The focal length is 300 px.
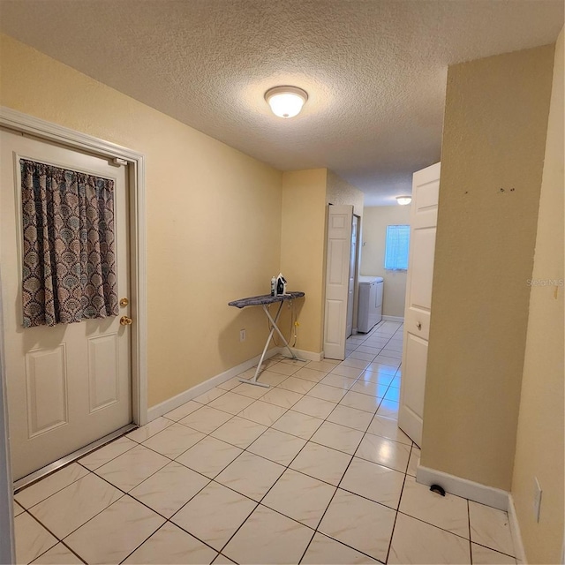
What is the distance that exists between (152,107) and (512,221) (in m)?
2.49

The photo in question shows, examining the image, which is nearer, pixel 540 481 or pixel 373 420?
pixel 540 481

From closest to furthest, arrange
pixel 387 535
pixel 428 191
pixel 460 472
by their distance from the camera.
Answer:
pixel 387 535, pixel 460 472, pixel 428 191

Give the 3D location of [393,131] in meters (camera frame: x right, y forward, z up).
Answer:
(0.95, 2.59, 1.30)

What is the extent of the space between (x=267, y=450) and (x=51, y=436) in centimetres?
138

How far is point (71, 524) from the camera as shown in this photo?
1504mm

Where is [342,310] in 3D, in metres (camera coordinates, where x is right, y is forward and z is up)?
(0.79, 3.95, -0.36)

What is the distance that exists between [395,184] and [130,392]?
4.22m

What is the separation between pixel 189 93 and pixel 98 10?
0.71m

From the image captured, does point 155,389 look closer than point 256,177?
Yes

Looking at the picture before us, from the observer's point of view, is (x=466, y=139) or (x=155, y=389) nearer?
(x=466, y=139)

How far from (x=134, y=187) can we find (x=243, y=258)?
139cm

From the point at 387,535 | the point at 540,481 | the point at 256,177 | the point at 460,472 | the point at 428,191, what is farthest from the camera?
the point at 256,177

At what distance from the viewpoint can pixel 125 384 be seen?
7.69 feet

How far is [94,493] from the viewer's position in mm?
1697

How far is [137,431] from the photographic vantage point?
231 cm

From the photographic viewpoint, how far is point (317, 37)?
1.52 metres

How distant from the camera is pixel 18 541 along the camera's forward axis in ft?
4.64

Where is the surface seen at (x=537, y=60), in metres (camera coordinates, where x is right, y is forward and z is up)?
(1.27, 1.50, 1.10)

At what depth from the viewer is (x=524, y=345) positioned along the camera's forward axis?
5.11 feet

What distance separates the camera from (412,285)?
232 centimetres

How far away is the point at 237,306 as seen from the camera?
2920 mm

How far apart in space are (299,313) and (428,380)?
229cm
